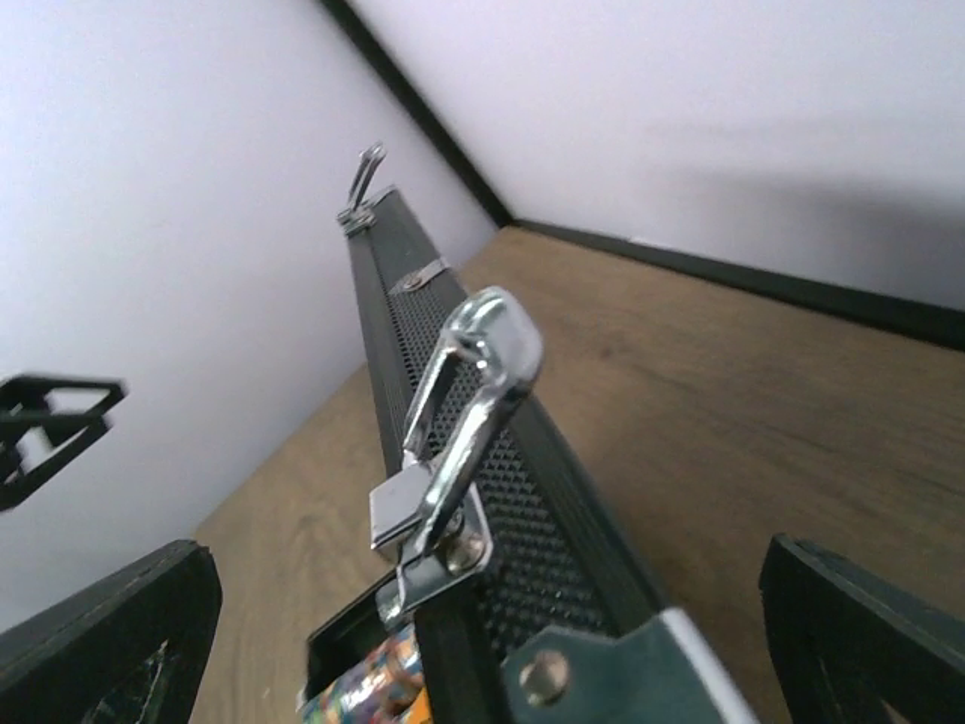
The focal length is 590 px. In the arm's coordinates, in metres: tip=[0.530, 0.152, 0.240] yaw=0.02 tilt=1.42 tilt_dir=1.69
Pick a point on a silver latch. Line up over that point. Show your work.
Silver latch: pixel (430, 528)
Where the gripper would land: (509, 592)
Error right in the picture ~ -0.010 m
Error up in the picture ~ 0.010 m
Picture right, in the arm's axes = (cos(yaw), sin(yaw)) = (cos(0.02), sin(0.02)) = (1.000, 0.020)
Picture up, in the arm's axes = (-sin(yaw), cos(yaw)) = (-0.020, 1.000)
Move = error right * picture right + error up * picture up = -0.010 * (1.000, 0.020) + 0.010 * (-0.020, 1.000) = (-0.010, 0.010) m
Target = tip + move = (0.530, 0.152) + (-0.010, 0.010) = (0.520, 0.162) m
Length of the move = sqrt((-0.010)**2 + 0.010**2) = 0.014 m
Lined up before the move (within 0.02 m)? 0.014 < 0.02, so yes
